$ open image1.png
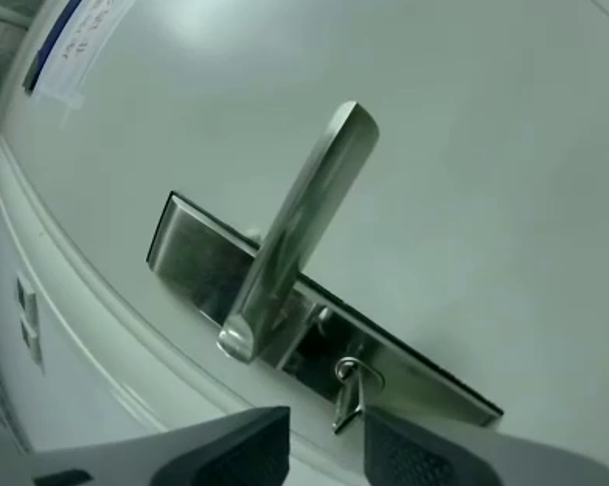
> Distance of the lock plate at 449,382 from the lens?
Around 127mm.
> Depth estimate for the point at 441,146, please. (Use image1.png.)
Around 138mm.
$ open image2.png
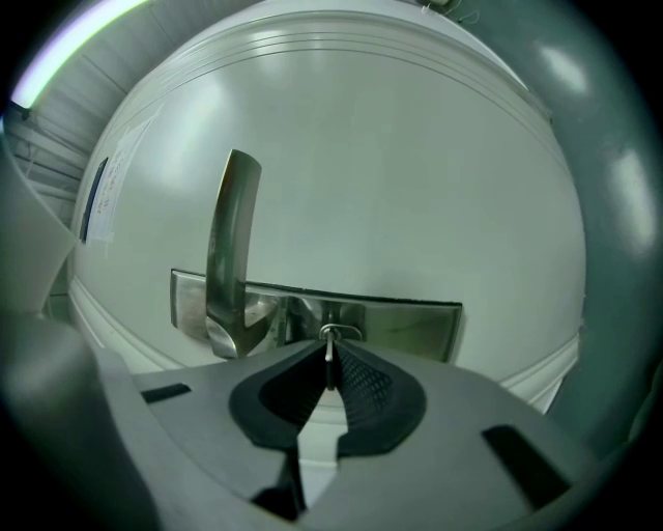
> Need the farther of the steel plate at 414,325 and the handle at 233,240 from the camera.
The steel plate.
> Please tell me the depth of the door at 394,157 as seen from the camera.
Around 142mm.
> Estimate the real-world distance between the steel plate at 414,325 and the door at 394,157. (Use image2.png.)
Around 171mm.
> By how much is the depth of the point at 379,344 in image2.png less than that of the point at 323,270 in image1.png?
29mm.
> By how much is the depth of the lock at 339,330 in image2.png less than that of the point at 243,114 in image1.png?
37mm.
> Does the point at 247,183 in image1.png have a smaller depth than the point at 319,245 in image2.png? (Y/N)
N.
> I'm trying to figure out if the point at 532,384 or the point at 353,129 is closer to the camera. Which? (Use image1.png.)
The point at 353,129.
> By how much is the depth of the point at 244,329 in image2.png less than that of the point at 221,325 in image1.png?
60mm.
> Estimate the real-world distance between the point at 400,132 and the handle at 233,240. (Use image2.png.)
Around 206mm.
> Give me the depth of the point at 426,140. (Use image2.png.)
Around 143mm.
